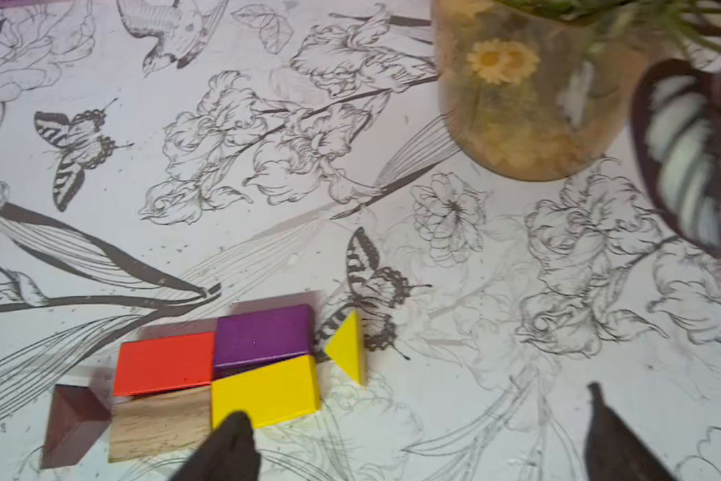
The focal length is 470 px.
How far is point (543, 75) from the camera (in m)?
0.247
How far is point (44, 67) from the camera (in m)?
0.414
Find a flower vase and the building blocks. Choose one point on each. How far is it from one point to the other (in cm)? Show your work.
Flower vase: at (521, 101), depth ≈ 26.9 cm
Building blocks: at (165, 361), depth ≈ 29.2 cm
Gap across the image ≈ 26.3 cm
Depth gap = 29.2 − 26.9 = 2.3 cm
Total distance = √(gap across the image² + depth gap²) = √(26.3² + 2.3²) = 26.4 cm
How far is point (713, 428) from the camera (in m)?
0.276
